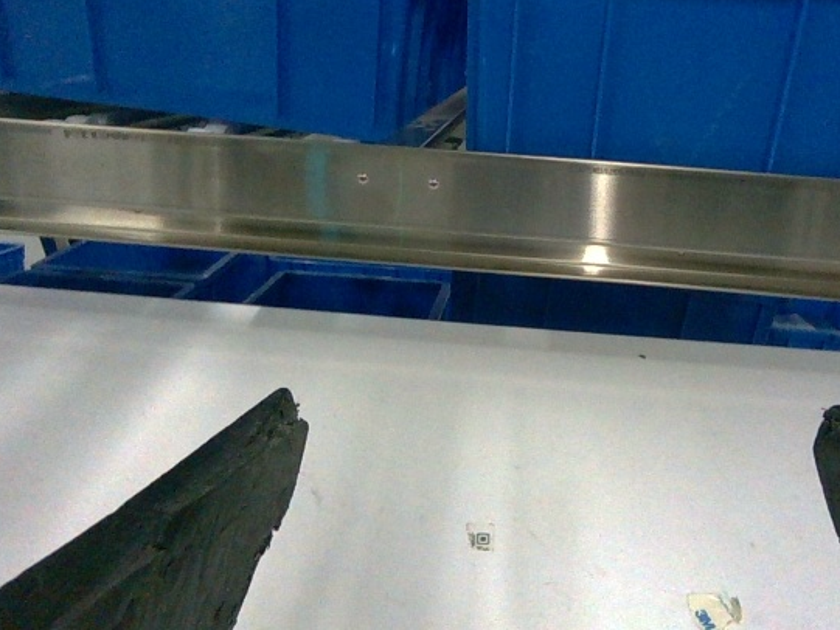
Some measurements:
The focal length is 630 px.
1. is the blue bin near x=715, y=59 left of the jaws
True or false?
False.
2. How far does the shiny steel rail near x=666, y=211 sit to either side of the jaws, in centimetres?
right: 10.1
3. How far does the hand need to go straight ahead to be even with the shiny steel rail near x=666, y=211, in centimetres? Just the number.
33.1
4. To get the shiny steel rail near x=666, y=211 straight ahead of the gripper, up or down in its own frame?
down
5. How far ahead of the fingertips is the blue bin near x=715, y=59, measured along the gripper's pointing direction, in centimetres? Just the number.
39.6
